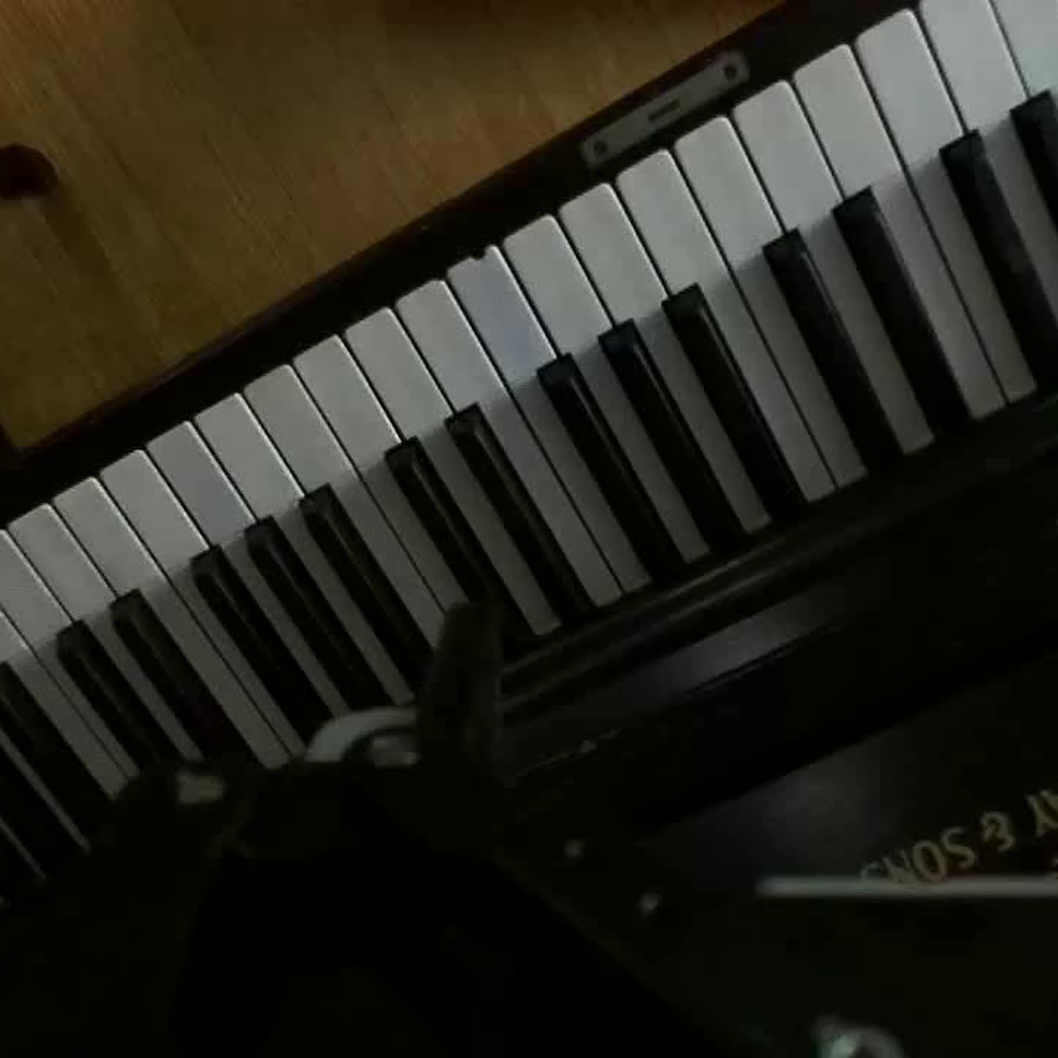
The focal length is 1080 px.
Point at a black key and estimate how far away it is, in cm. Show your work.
Location: (792, 266)
Opposite edges: (778, 236), (885, 464)
Size in the image = sqrt((885 - 778)^2 + (464 - 236)^2) = 252 px
Actual size: about 9.5 cm
Distance = focal length * actual size / size in the image = 1080 * 9.5 / 252 = 40.7 cm
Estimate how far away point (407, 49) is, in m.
1.149
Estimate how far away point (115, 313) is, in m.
1.254
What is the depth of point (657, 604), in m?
0.417
